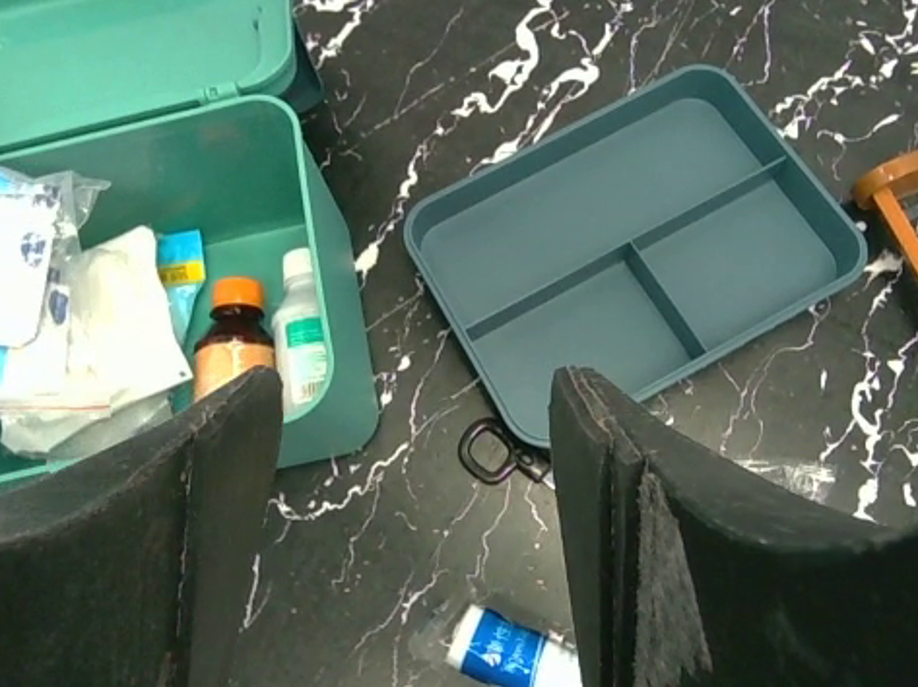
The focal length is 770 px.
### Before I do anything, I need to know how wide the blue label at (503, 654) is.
3.0 cm

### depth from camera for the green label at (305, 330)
39.5 cm

